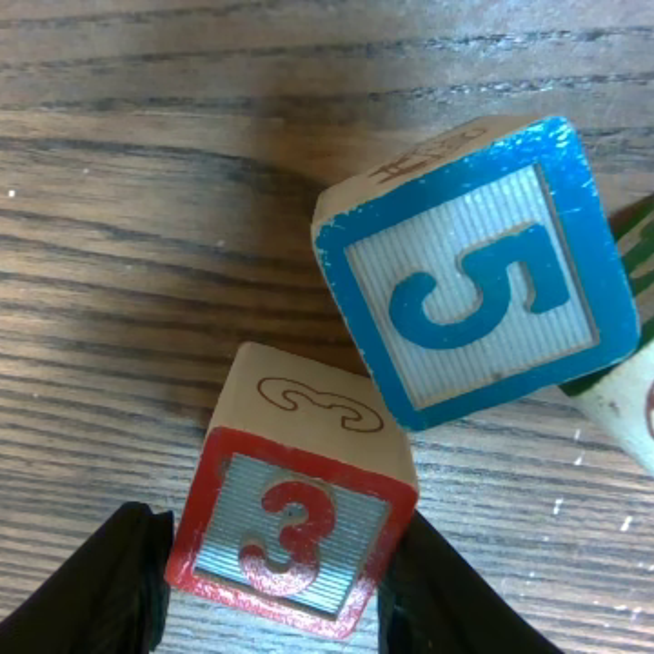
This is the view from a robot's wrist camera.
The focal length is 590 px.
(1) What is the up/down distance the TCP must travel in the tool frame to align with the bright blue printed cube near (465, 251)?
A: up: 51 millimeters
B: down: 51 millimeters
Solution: A
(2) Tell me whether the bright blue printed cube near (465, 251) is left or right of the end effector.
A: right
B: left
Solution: A
